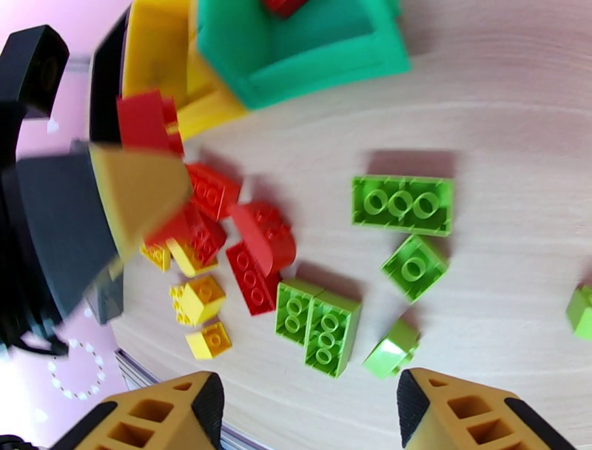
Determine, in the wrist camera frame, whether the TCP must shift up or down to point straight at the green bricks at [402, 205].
Up, in its own frame.

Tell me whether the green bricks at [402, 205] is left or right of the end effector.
Going by the photo, right.

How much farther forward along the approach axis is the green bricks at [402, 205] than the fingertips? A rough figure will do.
Close to 11 cm.

